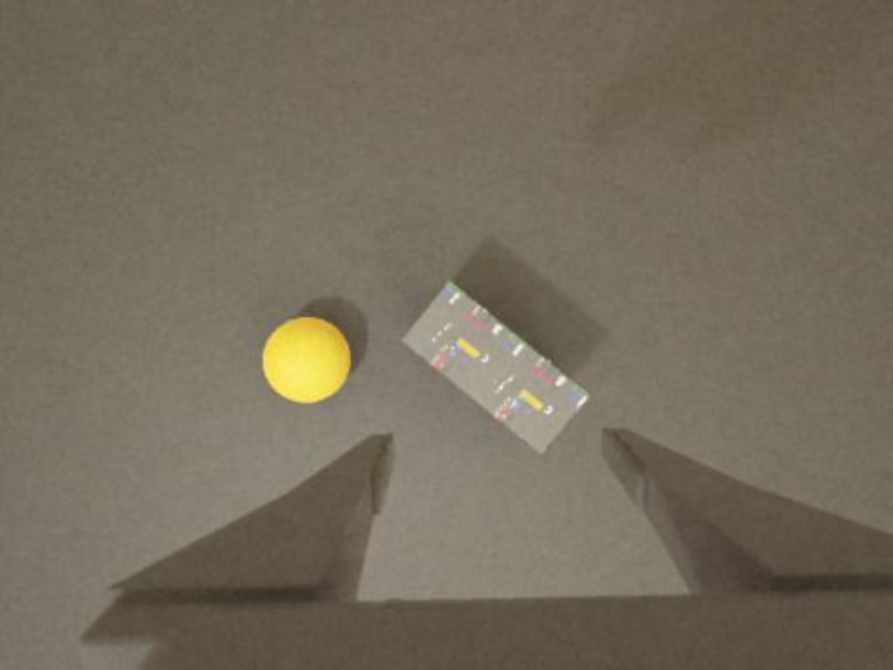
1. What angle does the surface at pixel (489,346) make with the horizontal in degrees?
0°
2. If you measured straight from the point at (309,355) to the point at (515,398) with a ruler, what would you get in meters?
0.142 metres
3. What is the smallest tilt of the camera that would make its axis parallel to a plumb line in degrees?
2°
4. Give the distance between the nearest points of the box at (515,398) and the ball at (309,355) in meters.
0.046 metres
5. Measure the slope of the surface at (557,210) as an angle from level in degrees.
0°
